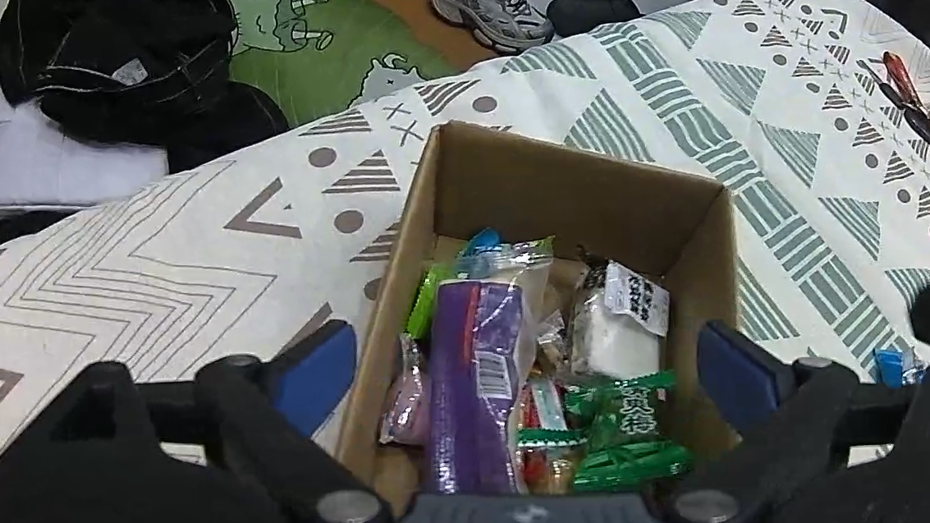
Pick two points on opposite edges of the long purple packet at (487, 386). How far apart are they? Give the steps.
Actual size: about 4.0 cm
Endpoints: (430, 385), (520, 388)
Apparent size = sqrt((520 - 430)^2 + (388 - 385)^2) = 90 px
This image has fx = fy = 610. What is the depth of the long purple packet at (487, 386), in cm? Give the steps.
Distance = focal length * actual size / apparent size = 610 * 4.0 / 90 = 27.1 cm
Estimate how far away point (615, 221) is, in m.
0.331
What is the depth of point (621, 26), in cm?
54.7
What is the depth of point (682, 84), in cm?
51.3
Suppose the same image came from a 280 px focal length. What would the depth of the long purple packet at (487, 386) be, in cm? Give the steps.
Distance = focal length * actual size / apparent size = 280 * 4.0 / 90 = 12.4 cm
